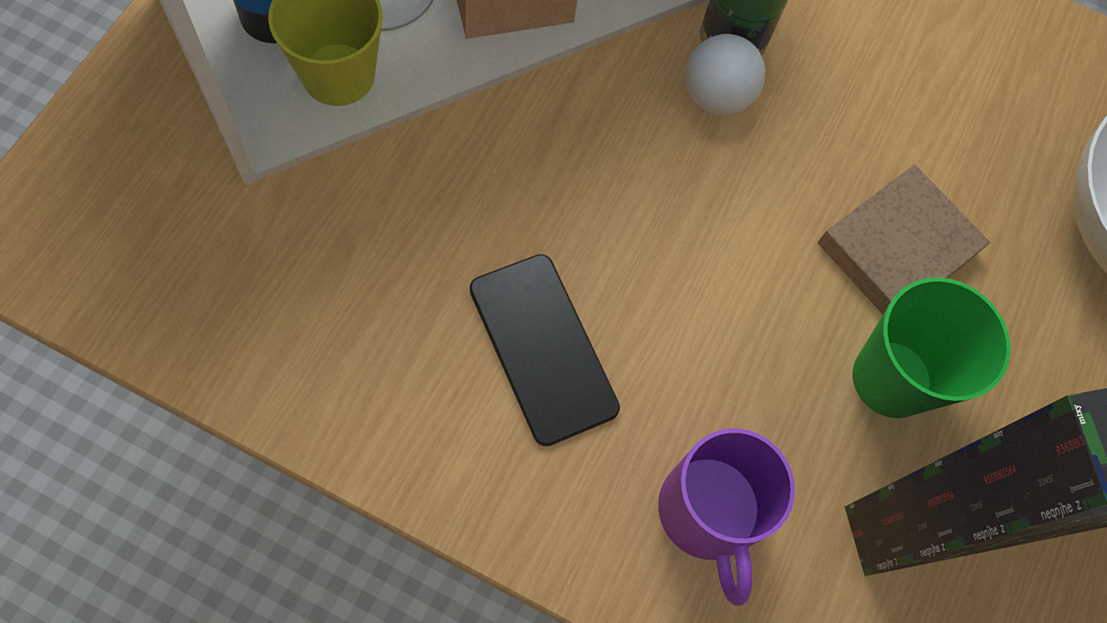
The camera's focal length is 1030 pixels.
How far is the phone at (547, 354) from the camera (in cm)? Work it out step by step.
Real span: about 14.6 cm
Endpoints: (508, 265), (581, 432)
Span in pixels = sqrt((581 - 508)^2 + (432 - 265)^2) = 182 px
Distance from the camera = focal length * real span / span in pixels = 1030 * 14.6 / 182 = 82.6 cm
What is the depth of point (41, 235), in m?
0.813
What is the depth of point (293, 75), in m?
0.868
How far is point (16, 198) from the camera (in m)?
0.822
